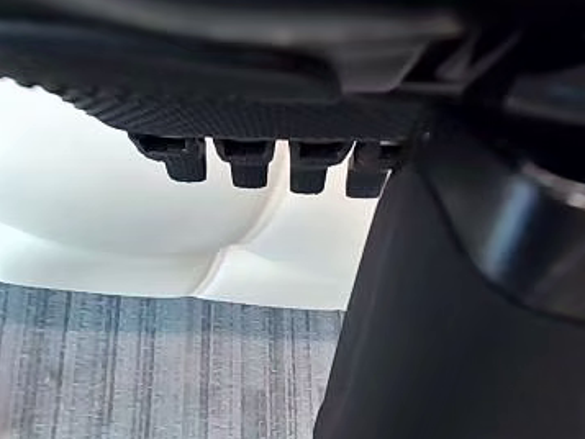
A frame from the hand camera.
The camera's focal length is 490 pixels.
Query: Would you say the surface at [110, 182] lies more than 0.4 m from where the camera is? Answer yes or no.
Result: no
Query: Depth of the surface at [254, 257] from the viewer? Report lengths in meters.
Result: 0.382 m
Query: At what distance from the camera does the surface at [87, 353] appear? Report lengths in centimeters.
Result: 57.9 cm
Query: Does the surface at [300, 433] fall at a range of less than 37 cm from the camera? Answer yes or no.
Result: no
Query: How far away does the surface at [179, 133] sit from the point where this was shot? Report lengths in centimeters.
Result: 8.1 cm
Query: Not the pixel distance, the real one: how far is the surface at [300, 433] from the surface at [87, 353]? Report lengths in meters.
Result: 0.297 m
